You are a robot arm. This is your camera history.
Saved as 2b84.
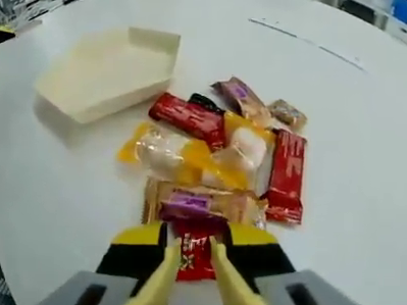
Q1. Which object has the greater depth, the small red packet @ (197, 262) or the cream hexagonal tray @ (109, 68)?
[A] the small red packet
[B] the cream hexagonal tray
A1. B

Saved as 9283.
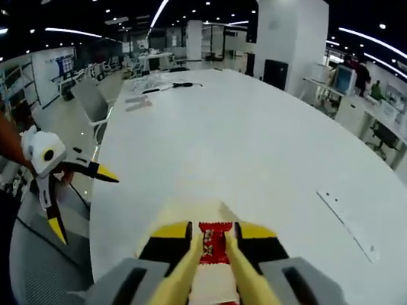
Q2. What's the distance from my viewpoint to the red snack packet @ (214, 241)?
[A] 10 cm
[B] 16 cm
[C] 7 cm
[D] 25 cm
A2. A

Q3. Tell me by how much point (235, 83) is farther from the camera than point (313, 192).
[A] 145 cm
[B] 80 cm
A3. B

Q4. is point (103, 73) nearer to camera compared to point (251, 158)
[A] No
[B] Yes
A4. A

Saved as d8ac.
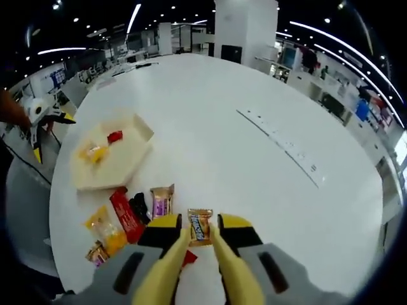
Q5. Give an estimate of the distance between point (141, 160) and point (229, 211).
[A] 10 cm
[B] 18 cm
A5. B

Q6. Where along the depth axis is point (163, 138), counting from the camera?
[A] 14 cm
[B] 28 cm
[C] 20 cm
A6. B

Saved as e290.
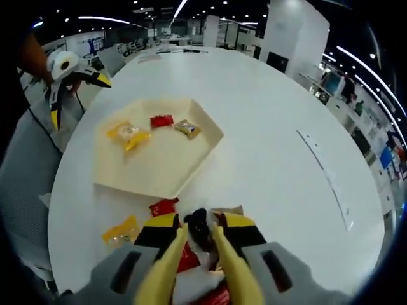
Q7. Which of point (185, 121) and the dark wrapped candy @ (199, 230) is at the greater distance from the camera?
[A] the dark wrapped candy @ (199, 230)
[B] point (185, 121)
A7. B

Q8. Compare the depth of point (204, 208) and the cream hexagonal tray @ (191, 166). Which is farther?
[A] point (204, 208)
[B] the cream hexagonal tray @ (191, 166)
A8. B

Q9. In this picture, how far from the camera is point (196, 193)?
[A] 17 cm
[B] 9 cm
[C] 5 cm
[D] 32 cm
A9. A

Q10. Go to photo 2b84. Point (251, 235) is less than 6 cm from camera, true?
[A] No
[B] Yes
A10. A

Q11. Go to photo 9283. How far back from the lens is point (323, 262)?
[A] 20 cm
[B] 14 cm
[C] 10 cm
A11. A

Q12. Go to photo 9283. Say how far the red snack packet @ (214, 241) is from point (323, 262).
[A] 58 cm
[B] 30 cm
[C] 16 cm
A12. B

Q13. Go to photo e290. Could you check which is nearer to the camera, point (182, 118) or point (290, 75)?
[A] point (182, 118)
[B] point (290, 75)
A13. A

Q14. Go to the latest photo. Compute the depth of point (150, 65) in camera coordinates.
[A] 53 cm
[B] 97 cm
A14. A

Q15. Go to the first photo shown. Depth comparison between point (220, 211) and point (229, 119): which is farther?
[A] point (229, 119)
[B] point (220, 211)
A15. A

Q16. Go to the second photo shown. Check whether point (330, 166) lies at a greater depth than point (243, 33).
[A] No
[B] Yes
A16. A

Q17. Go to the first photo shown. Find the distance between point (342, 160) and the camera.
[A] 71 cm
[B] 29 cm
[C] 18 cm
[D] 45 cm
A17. C

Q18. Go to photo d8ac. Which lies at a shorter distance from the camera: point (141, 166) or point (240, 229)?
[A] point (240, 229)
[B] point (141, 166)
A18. A

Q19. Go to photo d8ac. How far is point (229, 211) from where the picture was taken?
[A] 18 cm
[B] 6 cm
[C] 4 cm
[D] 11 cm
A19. A

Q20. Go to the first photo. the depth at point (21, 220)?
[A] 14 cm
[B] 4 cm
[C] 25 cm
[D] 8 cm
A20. A

